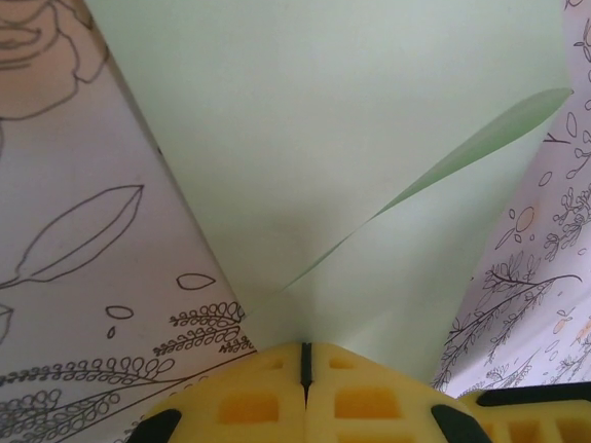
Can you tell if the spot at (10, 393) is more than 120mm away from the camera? nope
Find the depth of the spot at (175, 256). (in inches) 2.7in
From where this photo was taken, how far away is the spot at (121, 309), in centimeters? 6.6cm
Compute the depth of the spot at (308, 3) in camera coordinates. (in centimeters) 6.2cm
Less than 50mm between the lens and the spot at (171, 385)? nope
